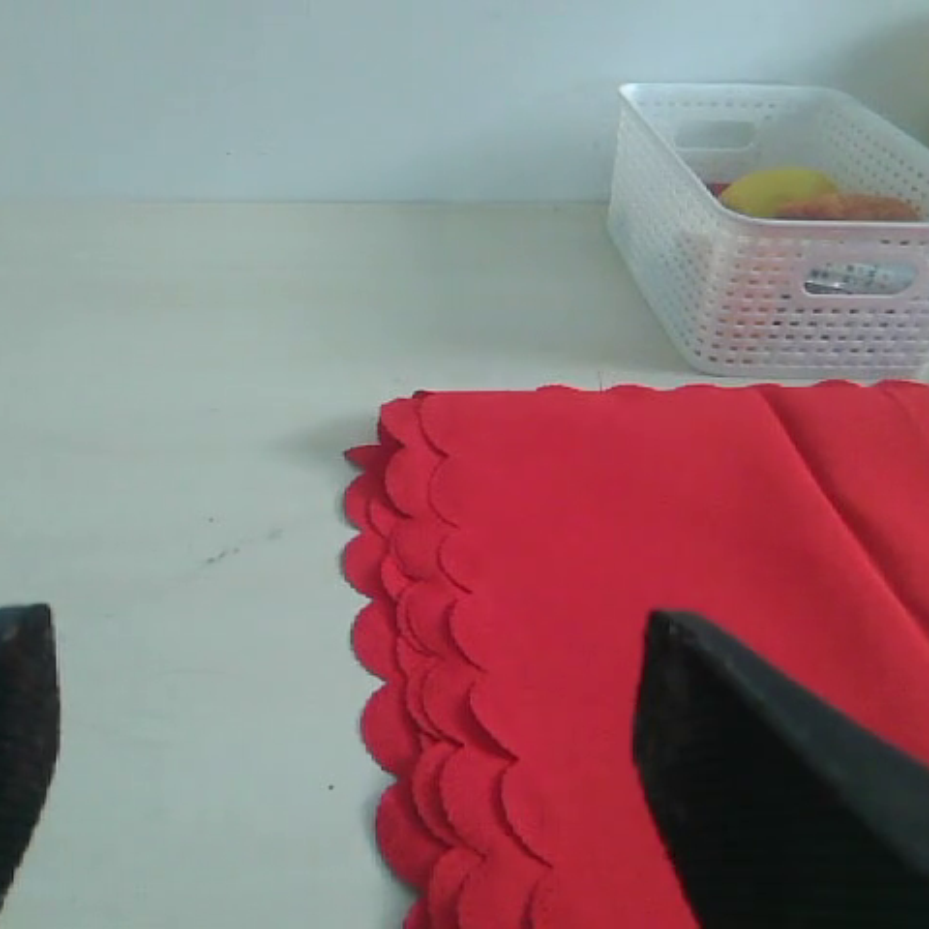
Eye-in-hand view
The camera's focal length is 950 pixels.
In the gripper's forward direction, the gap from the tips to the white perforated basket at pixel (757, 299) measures 34.9 cm.
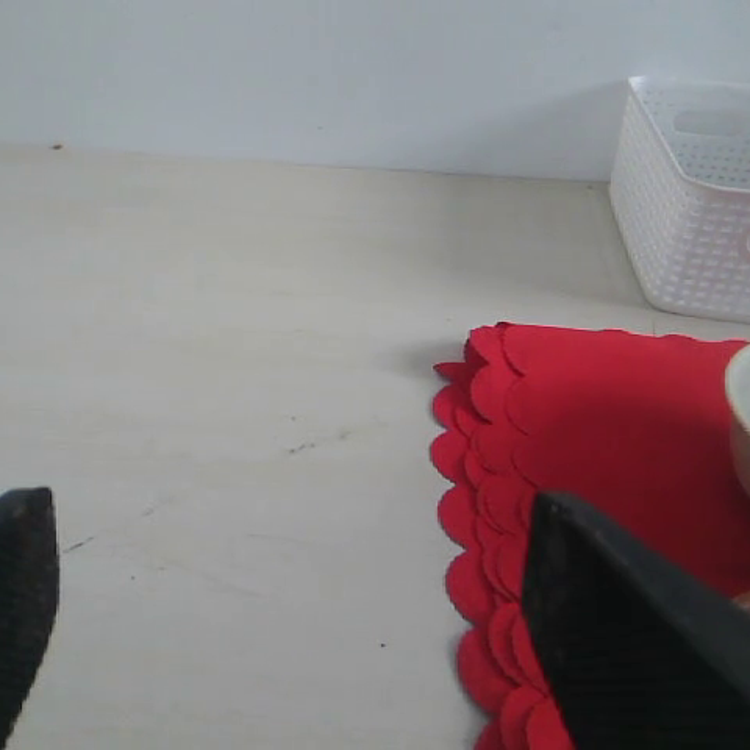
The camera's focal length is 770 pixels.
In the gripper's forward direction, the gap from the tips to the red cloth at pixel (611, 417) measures 21.5 cm.
